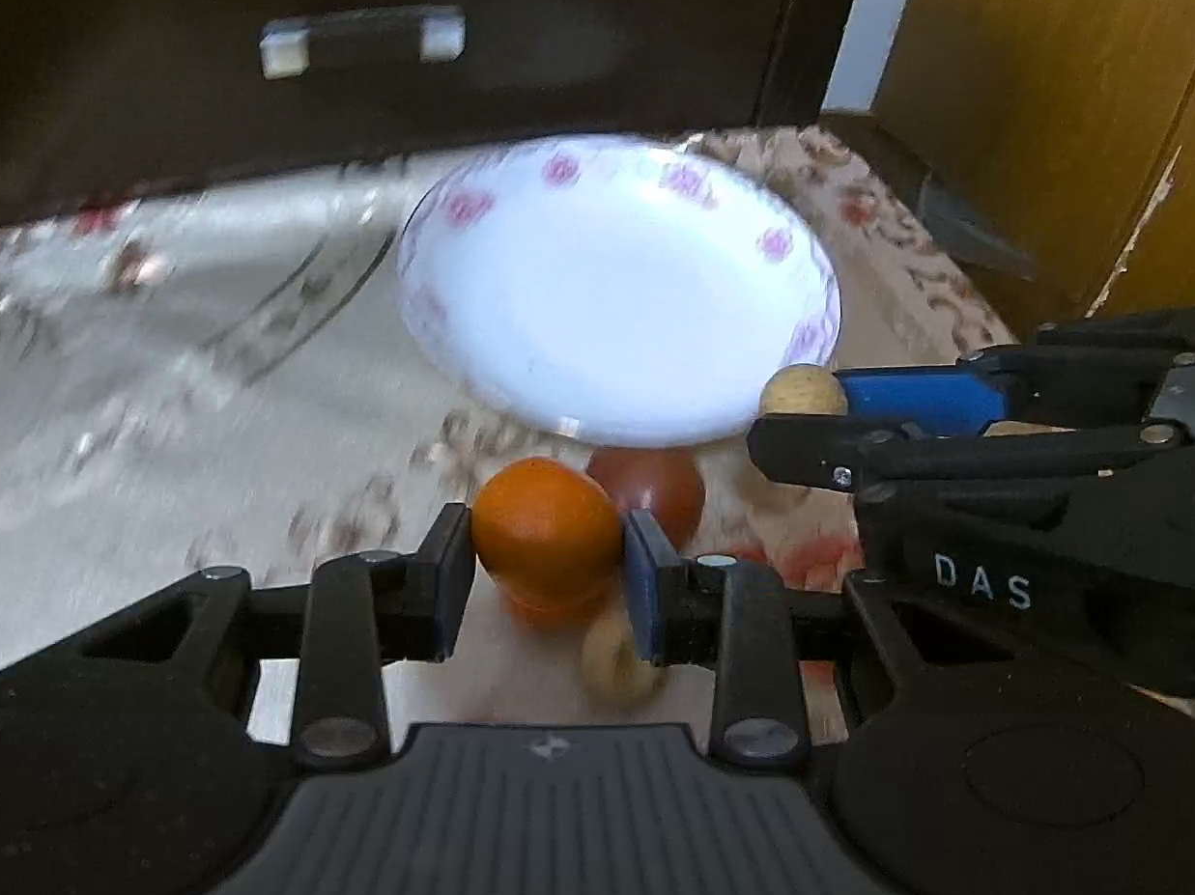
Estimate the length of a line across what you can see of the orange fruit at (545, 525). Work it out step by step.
Actual span ≈ 3.1 cm
Edge pixels: (539, 458), (554, 605)
Span in pixels = √((554 - 539)² + (605 - 458)²) = 148 px
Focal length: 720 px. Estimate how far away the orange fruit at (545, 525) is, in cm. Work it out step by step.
Distance from the camera = focal length × actual span / span in pixels = 720 × 3.1 / 148 = 15.1 cm
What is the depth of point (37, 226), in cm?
30.6
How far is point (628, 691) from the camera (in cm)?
19.6
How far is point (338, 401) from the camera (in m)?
0.274
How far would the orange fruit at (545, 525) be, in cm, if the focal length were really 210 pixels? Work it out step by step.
Distance from the camera = focal length × actual span / span in pixels = 210 × 3.1 / 148 = 4.4 cm
